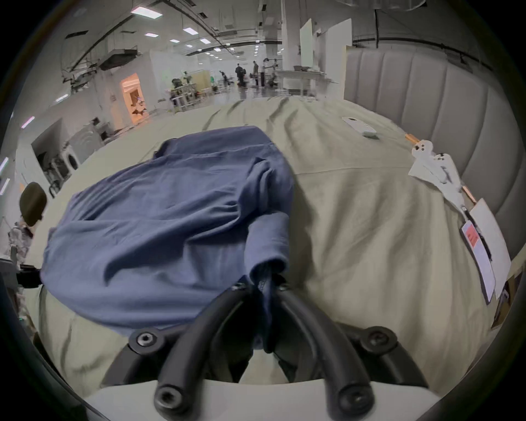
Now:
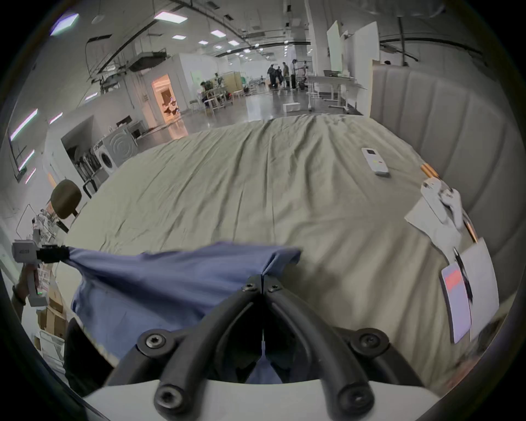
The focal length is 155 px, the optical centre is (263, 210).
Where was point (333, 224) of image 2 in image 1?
[333, 173]
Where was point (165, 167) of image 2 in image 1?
[125, 150]
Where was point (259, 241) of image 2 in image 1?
hidden
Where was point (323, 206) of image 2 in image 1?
[314, 157]
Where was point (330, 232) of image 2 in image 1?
[332, 181]
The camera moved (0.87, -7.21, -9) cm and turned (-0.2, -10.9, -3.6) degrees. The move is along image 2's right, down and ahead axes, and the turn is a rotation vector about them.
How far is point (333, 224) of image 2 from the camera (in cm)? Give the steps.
In image 1: (333, 173)
Lens distortion: too large to triangulate
Estimated depth ~ 27.0 cm
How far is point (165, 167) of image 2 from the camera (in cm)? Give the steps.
In image 1: (125, 150)
Lens distortion: too large to triangulate
Estimated depth ~ 60.1 cm
